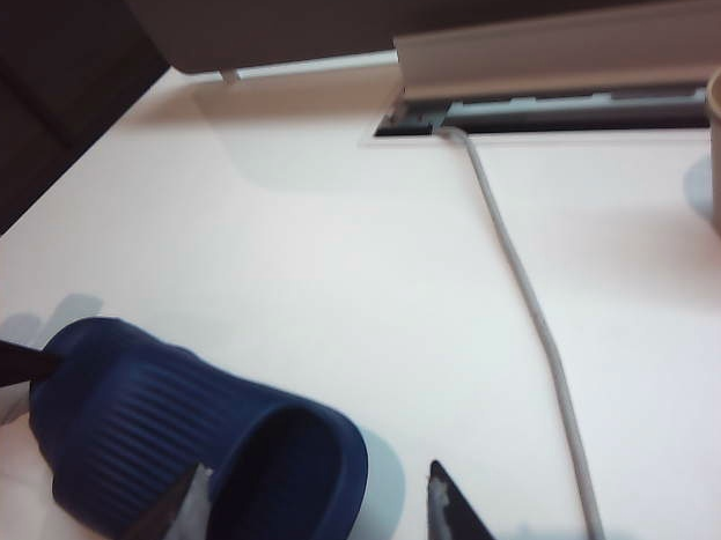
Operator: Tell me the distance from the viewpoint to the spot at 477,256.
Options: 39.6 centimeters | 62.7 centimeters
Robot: 39.6 centimeters
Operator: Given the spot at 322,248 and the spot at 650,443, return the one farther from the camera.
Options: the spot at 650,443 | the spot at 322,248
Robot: the spot at 322,248
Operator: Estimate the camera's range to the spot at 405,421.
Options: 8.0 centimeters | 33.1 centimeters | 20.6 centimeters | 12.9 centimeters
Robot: 33.1 centimeters
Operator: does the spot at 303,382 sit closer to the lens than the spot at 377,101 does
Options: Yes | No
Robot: Yes
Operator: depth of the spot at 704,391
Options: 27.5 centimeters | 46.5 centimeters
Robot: 27.5 centimeters
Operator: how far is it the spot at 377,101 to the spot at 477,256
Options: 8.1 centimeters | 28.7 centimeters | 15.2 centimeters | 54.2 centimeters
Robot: 28.7 centimeters
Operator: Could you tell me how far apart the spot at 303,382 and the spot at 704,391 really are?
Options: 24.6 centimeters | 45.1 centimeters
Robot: 24.6 centimeters
